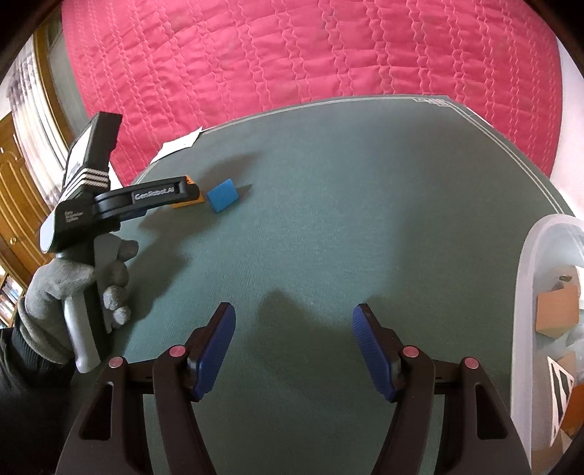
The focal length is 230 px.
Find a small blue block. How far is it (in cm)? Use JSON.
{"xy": [223, 195], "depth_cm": 22.6}
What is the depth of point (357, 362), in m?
0.109
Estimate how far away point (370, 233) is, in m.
0.166
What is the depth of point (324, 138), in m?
0.293
